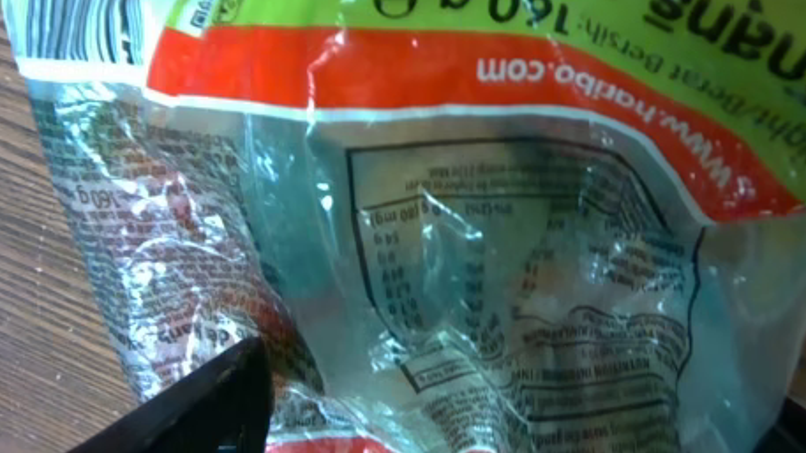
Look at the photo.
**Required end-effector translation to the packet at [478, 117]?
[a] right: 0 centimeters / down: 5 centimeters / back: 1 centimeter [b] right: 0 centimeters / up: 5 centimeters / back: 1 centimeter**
b

